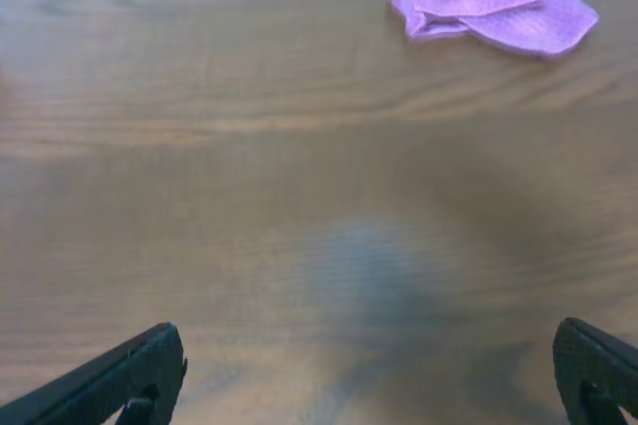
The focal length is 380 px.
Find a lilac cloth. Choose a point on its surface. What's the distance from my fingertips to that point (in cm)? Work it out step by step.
Where the fingertips would meet: at (359, 351), depth: about 9.5 cm
Lilac cloth: at (535, 27), depth: about 35.2 cm
Ahead = object depth - fingertip depth = 35.2 - 9.5 = 25.7 cm
Right of the fingertips: about 16.2 cm
Down from the fingertips: about -20.4 cm
Distance = sqrt(ahead^2 + right^2 + down^2) = sqrt(25.7^2 + 16.2^2 + (-20.4)^2) = 36.6 cm
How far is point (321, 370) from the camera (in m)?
0.210
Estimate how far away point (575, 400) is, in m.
0.087
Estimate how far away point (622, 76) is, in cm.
32.3
